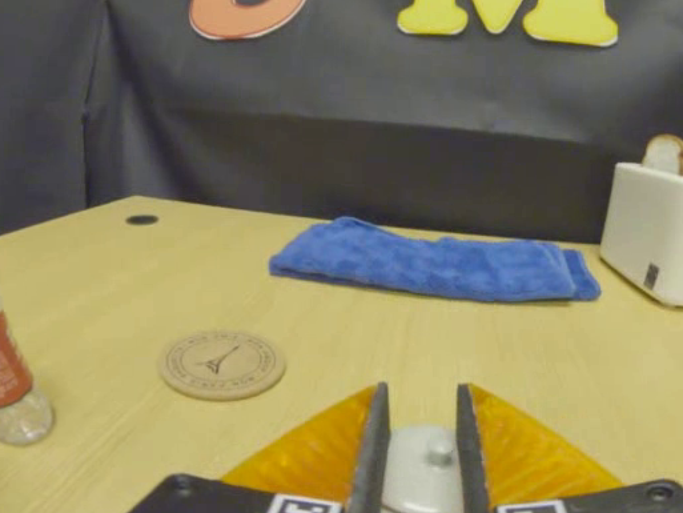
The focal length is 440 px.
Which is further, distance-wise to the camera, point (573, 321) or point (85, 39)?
point (85, 39)

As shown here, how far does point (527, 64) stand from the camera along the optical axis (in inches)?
23.24

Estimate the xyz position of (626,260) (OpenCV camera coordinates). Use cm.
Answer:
(38.0, 1.0, 50.1)

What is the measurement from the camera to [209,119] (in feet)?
2.73

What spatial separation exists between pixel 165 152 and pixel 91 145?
22.8cm

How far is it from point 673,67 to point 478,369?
0.61m

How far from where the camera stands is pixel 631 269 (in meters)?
0.48

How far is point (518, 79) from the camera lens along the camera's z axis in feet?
1.98

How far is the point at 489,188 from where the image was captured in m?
0.69

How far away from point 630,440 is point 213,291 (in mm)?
398

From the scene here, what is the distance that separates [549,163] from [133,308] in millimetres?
626

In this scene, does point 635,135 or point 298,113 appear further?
point 298,113

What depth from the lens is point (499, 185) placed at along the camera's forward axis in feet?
2.24

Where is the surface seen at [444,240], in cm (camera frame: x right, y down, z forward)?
(13.5, -2.4, 56.7)

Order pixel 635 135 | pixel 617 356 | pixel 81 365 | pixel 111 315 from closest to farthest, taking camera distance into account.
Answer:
pixel 81 365, pixel 617 356, pixel 111 315, pixel 635 135

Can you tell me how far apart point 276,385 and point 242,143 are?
2.168 feet

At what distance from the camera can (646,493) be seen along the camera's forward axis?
0.190 feet

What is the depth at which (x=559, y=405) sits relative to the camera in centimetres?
25.6

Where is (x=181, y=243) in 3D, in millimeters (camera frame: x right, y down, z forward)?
(-231, -20, 604)

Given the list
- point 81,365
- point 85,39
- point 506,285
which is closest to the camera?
point 81,365

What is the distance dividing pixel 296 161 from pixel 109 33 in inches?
24.59

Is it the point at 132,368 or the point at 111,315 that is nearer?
the point at 132,368

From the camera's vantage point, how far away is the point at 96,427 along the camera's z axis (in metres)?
0.21
